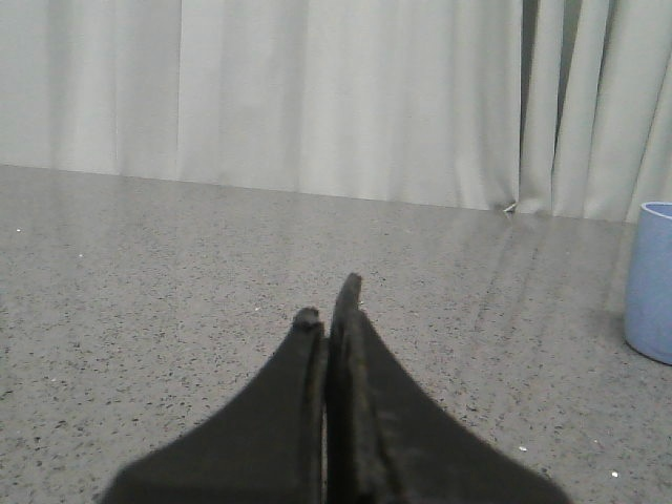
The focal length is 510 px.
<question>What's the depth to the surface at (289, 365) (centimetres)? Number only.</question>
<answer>9.0</answer>
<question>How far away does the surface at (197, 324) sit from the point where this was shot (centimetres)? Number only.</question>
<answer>36.2</answer>
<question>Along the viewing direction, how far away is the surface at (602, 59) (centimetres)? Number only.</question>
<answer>76.5</answer>
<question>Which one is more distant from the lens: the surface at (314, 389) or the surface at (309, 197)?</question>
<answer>surface at (309, 197)</answer>
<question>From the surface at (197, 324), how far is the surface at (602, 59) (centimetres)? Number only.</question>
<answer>70.8</answer>
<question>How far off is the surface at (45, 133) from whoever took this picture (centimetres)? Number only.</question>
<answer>76.6</answer>
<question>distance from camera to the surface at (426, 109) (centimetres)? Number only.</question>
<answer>76.0</answer>
